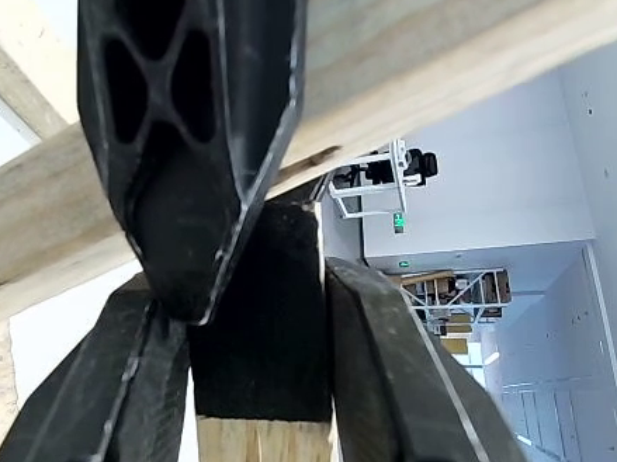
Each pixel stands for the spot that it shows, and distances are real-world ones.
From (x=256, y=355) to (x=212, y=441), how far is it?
2.3cm

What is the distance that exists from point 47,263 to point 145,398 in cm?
3.6

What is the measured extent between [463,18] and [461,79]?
0.039ft

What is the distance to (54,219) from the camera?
2.99 inches

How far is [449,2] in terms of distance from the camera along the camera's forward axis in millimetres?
55

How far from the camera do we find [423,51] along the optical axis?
5.6cm

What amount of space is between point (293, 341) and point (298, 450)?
0.077 ft

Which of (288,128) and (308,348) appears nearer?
(288,128)

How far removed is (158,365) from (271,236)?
3.1 centimetres

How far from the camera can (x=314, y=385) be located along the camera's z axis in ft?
0.28

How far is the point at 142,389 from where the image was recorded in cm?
6.0

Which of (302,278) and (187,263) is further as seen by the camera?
(302,278)

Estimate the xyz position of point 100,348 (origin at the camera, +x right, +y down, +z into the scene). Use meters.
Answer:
(-0.032, 0.018, 0.062)

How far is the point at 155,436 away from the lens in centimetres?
6.5

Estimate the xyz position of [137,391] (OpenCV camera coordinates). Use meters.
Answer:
(-0.024, 0.023, 0.058)

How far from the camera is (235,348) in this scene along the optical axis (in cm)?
8.1

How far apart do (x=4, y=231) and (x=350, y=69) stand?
0.235ft

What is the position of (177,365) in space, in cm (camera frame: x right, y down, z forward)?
(-2.5, 2.6, 7.9)

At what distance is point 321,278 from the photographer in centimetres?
8.3

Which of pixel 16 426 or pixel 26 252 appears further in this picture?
pixel 26 252

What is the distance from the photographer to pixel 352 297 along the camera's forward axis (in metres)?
0.08
